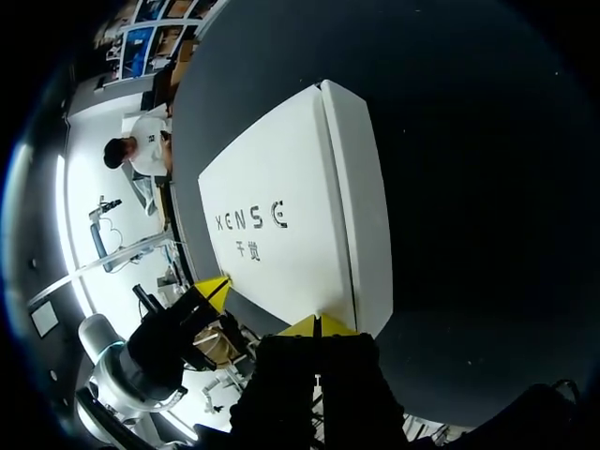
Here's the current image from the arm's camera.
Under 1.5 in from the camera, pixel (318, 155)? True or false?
false
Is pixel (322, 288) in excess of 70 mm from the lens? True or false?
true
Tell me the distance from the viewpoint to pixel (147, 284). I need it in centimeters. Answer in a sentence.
Pixel (147, 284) has a depth from the camera of 215.5 cm.
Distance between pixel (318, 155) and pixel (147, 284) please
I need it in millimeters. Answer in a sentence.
The Euclidean distance from pixel (318, 155) to pixel (147, 284) measures 3362 mm.
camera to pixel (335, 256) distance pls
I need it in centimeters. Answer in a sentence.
Relative to the camera, pixel (335, 256) sits at a depth of 8.7 cm.
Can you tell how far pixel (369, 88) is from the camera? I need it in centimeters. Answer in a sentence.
The distance from the camera to pixel (369, 88) is 8.8 cm.
